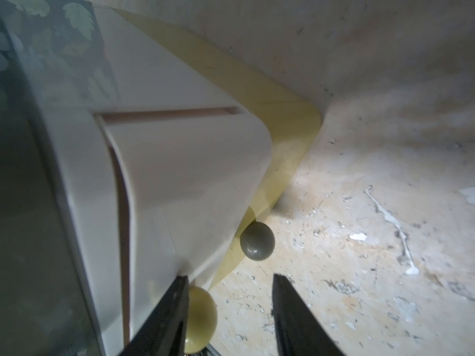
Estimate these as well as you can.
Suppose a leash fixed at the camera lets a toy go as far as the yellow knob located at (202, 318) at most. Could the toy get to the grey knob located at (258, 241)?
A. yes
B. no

B

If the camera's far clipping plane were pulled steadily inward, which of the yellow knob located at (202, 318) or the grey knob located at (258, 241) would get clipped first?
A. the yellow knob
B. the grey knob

B

